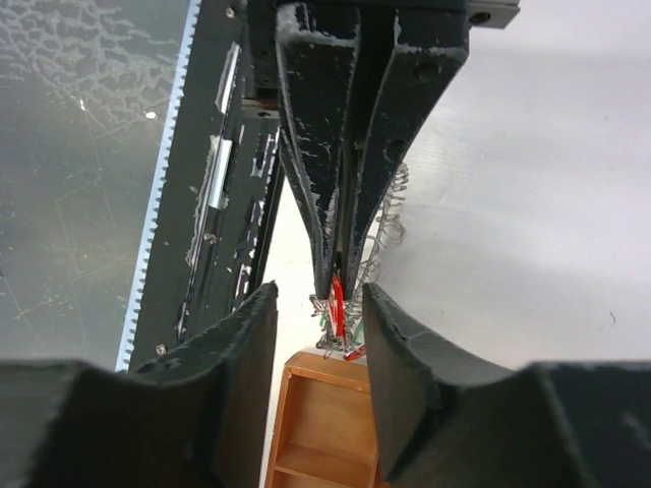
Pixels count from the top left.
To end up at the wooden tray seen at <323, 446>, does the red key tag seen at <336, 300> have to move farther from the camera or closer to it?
Farther
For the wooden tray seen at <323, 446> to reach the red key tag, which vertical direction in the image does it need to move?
Up
